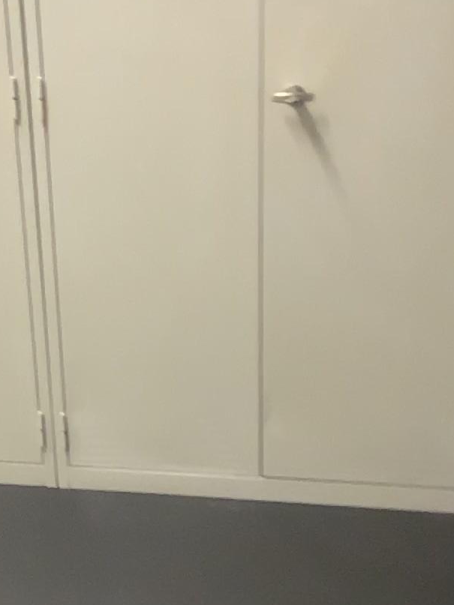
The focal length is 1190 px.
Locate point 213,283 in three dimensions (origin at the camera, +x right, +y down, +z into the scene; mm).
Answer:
(-31, -42, 2669)

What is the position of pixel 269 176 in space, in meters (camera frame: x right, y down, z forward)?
(0.09, -0.27, 2.57)

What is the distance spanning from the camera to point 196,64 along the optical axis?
8.21 feet

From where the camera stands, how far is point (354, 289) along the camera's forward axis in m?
2.63

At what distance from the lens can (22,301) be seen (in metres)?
2.74

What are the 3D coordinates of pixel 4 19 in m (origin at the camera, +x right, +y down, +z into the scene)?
(-0.47, -0.60, 2.51)

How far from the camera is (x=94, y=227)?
266 cm

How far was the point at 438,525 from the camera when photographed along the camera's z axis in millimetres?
2724

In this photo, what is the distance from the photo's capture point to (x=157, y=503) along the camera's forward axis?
2.82m

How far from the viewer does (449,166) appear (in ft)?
8.26

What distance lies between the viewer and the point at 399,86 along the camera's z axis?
97.1 inches

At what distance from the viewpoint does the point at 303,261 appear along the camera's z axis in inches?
103
